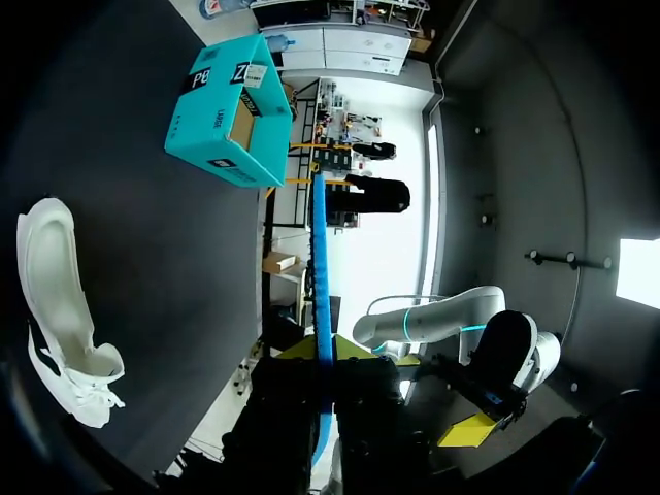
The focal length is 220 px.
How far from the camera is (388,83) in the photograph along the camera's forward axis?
2.452 metres

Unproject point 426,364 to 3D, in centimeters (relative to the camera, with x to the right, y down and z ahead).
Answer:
(10.3, 11.7, 19.1)

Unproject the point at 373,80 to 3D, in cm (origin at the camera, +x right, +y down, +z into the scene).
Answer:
(68.2, -256.7, 245.0)

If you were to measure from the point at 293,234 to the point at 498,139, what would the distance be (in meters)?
3.500

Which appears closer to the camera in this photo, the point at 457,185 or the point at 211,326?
the point at 211,326

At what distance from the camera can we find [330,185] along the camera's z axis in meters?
2.722

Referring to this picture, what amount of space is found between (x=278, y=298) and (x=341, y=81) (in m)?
3.493

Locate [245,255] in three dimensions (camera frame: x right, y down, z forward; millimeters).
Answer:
(-316, 9, 798)

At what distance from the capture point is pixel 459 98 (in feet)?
8.052

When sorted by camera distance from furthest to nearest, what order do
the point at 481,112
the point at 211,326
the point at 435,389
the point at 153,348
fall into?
the point at 435,389 → the point at 481,112 → the point at 211,326 → the point at 153,348

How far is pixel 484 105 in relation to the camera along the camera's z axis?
85.72 inches

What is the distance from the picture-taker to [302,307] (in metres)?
2.785

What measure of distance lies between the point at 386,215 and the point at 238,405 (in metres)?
3.486

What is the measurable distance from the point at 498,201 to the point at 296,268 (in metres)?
3.054

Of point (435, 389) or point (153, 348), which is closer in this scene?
point (153, 348)

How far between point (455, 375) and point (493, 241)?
315.2 cm

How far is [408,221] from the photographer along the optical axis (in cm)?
317.6

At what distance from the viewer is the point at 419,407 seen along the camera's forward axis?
2973 millimetres

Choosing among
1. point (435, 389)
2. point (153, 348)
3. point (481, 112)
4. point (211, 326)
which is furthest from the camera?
point (435, 389)

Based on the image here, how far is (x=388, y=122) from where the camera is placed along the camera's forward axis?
3.100m

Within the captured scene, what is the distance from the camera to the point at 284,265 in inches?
109.71

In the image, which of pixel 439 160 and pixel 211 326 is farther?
pixel 439 160

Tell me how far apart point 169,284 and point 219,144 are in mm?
296
